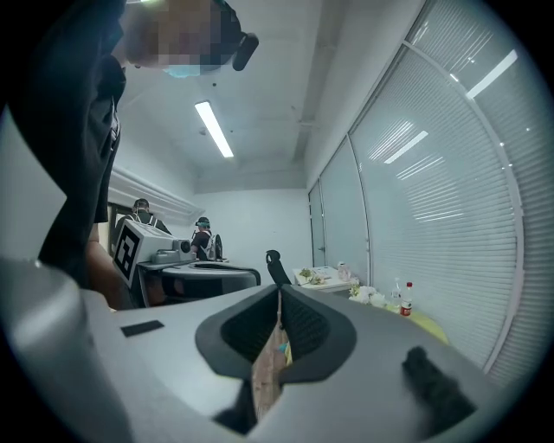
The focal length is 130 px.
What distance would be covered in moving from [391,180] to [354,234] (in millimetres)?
714

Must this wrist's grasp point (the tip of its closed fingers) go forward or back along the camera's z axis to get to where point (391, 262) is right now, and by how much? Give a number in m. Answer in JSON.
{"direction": "forward", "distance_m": 0.686}

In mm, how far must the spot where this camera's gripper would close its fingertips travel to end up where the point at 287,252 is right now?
3187

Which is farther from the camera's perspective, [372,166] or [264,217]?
[264,217]

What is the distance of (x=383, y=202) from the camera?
0.90 metres

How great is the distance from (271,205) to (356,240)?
240.6 cm

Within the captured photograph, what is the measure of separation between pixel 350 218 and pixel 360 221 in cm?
20.5

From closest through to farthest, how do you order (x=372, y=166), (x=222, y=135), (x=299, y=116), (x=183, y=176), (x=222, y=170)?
1. (x=372, y=166)
2. (x=222, y=135)
3. (x=299, y=116)
4. (x=183, y=176)
5. (x=222, y=170)

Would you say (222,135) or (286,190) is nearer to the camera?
(222,135)

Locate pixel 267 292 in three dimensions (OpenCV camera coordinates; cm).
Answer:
(-0.8, 5.4, 9.0)

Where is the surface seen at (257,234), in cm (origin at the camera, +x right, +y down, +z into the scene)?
(-54.4, 37.3, 326.7)

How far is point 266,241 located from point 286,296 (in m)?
3.20

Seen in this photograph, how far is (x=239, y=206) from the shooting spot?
3373mm

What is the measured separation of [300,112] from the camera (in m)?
2.02

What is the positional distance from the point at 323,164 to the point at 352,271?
1.76 m

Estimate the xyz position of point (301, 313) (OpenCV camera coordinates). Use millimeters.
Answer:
(15, 62, 75)

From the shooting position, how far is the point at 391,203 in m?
0.80

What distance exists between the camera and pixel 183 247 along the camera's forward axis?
154 mm

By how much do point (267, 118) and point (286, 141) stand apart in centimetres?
77.0

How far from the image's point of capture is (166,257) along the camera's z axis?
0.394 ft

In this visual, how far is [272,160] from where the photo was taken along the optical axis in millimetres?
3568

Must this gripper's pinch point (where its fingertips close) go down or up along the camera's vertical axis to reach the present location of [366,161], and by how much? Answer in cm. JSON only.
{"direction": "up", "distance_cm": 61.7}

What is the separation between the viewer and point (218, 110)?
6.100ft

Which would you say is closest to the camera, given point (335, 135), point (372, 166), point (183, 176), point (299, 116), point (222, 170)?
point (372, 166)

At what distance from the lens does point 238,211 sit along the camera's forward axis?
335.5 cm

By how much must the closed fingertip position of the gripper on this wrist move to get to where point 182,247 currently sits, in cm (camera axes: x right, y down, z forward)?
(-12.6, -1.6, 4.7)

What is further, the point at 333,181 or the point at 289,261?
the point at 289,261
